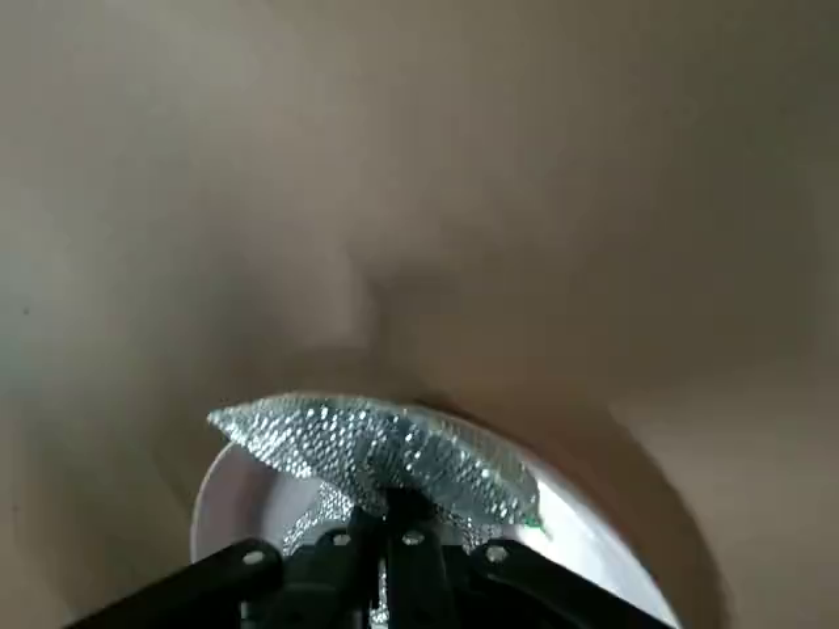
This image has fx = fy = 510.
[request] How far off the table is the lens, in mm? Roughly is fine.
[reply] Approx. 135 millimetres
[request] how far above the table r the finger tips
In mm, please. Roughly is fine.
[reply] Approx. 16 millimetres
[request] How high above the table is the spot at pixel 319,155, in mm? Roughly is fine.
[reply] Approx. 0 millimetres
